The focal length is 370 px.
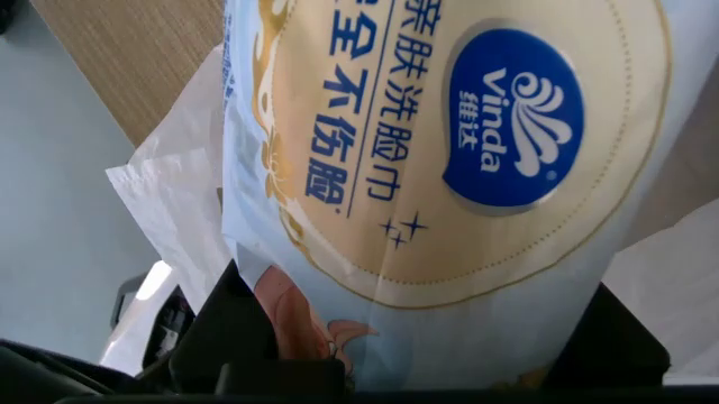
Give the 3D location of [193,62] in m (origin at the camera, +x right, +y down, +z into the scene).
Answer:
(-0.100, -0.085, 0.222)

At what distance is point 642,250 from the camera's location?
7.30 inches

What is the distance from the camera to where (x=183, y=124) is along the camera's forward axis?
153mm

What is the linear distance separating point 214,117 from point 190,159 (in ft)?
0.075

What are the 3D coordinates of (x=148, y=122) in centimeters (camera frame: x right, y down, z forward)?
(-13.5, -5.0, 23.4)

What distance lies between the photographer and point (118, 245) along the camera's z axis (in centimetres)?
115.9

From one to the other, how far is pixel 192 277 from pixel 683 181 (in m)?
0.240

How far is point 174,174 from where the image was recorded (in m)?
0.146

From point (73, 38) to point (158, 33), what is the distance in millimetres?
63

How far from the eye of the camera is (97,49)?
232 millimetres

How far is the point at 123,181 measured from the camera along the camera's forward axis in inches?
5.76

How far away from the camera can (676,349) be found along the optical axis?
19.0 cm

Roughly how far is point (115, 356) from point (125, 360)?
1.16 inches

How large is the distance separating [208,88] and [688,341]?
271mm

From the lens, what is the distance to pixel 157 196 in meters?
0.144

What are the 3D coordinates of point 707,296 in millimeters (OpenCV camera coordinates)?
(183, 51, 188)

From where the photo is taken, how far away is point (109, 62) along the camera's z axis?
0.760ft

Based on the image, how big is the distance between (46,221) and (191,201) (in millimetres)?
1404
